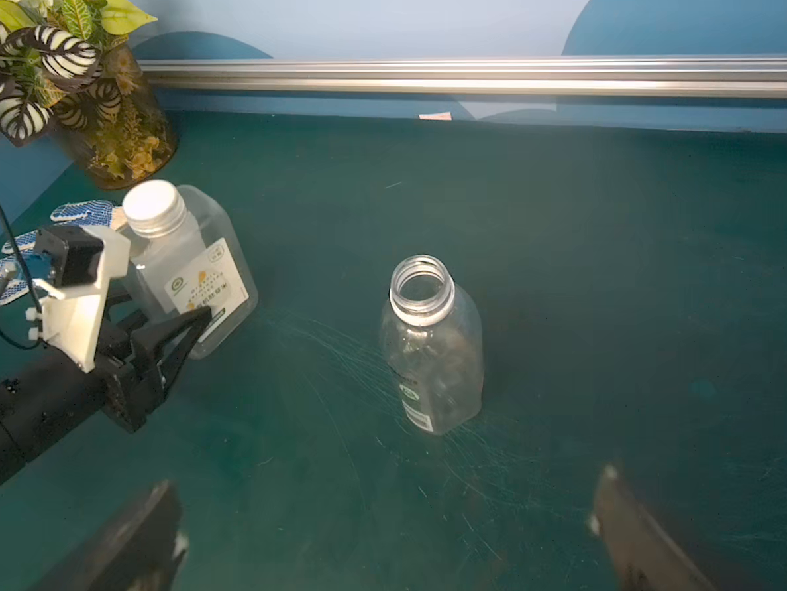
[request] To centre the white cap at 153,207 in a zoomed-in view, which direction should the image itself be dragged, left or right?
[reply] right
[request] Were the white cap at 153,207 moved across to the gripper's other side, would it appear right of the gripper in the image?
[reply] yes
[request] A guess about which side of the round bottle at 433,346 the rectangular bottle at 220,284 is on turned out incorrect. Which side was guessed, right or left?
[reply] right
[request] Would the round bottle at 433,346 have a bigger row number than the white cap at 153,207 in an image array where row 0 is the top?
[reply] yes
